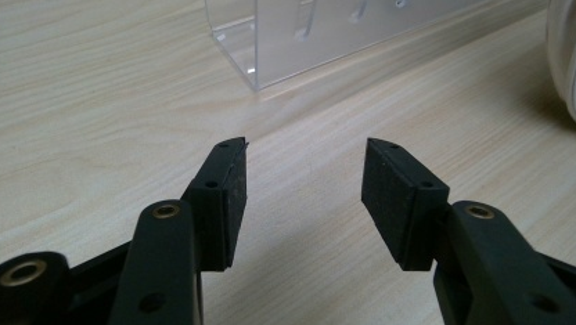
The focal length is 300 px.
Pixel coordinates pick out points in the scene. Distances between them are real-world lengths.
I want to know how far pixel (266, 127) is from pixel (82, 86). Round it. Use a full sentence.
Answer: The distance from pixel (266, 127) to pixel (82, 86) is 4 inches.
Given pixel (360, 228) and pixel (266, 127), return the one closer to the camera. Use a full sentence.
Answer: The nearer to the camera, of pixel (360, 228) and pixel (266, 127), is pixel (360, 228).
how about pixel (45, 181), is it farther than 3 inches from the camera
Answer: yes
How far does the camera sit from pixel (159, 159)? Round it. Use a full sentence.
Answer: The camera is separated from pixel (159, 159) by 6 inches.
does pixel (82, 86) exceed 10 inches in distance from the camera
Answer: no
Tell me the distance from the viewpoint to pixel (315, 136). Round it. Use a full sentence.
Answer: The distance between the lens and pixel (315, 136) is 7 inches.
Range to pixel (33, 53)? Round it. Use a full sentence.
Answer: In camera coordinates, pixel (33, 53) has a depth of 7 inches.
